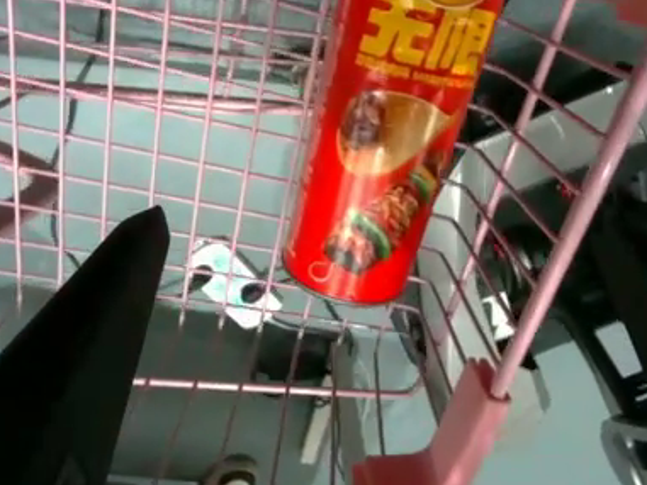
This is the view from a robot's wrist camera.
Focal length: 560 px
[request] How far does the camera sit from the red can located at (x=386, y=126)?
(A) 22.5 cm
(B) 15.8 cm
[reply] (A) 22.5 cm
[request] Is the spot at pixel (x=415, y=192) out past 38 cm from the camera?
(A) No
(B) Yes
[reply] (A) No
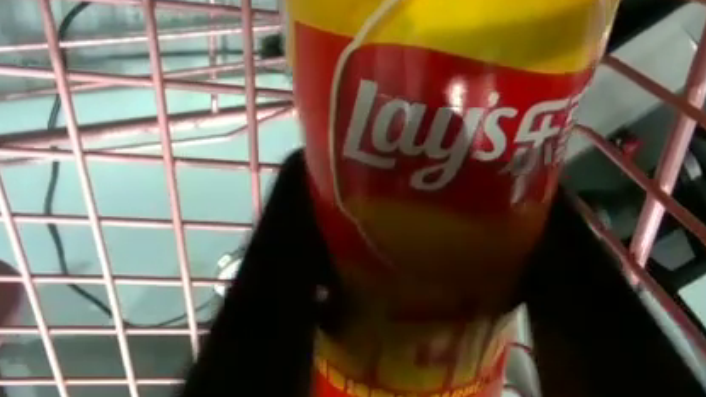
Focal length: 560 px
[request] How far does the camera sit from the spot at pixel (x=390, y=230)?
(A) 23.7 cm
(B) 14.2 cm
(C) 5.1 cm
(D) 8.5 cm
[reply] (D) 8.5 cm
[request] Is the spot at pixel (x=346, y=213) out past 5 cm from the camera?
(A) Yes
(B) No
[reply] (A) Yes
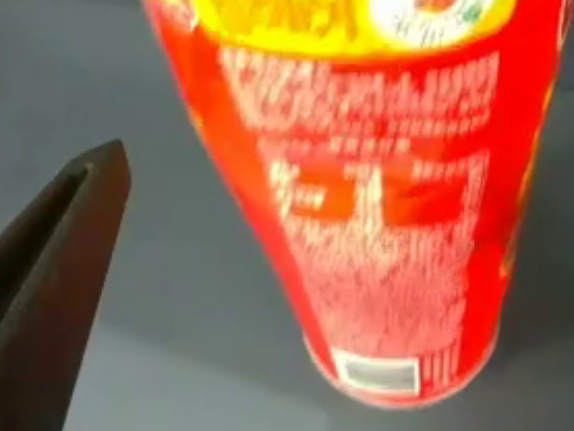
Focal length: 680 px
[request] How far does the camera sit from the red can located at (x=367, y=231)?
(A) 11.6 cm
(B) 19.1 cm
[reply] (A) 11.6 cm
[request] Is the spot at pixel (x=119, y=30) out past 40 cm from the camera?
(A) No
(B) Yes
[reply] (A) No
